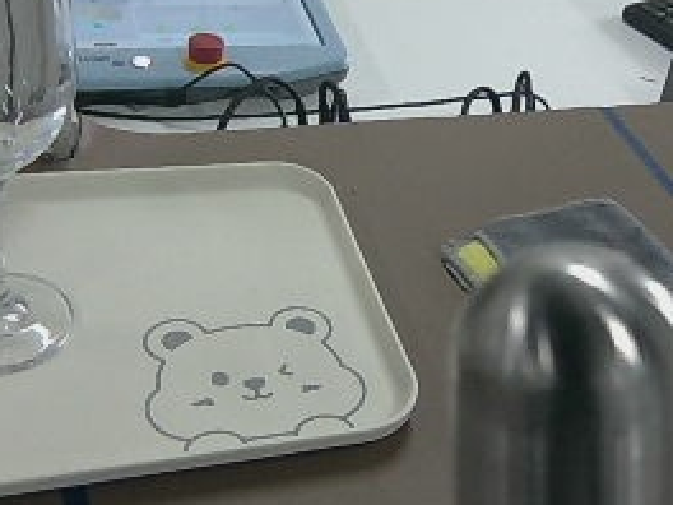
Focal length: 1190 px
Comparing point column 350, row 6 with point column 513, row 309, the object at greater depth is point column 350, row 6.
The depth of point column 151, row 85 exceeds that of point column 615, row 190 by 18.8cm.
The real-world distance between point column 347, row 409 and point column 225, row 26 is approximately 54.8cm.
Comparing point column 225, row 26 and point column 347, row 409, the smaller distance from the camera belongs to point column 347, row 409.
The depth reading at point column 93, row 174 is 69.7cm.
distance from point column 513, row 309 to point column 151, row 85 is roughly 87.0cm
